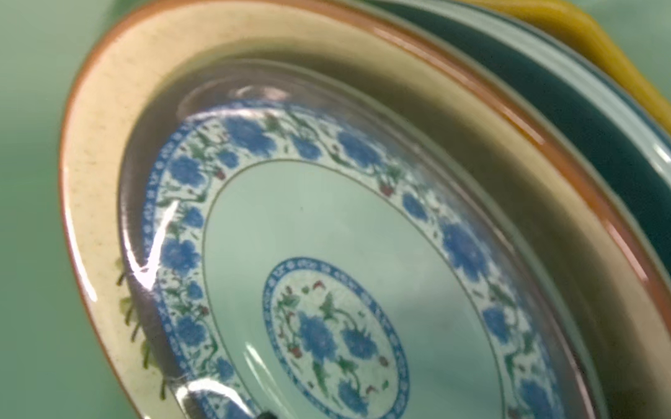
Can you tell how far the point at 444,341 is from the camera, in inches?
3.3 inches.
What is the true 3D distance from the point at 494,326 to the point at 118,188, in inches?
4.2 inches.
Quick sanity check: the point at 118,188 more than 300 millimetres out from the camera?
No.
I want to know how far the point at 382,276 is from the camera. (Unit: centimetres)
9.0 centimetres.
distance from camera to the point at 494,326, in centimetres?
7.2 centimetres.
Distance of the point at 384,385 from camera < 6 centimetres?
No.
